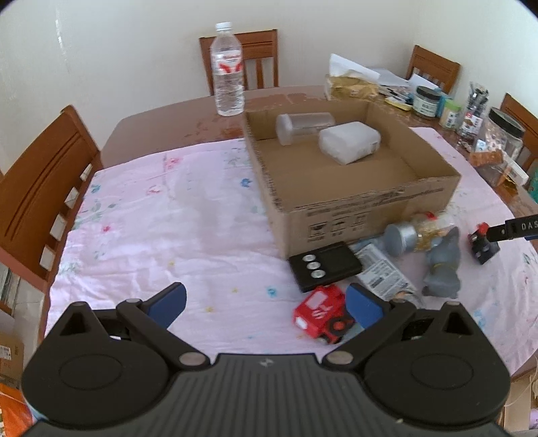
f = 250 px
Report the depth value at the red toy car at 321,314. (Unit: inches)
8.0 in

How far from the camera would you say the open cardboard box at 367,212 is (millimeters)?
244 mm

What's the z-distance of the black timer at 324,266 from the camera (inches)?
9.6 in

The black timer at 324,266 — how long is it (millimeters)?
68 mm

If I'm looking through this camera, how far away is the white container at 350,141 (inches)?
13.3 in

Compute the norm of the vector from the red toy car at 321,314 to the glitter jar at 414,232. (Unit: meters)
0.139 m

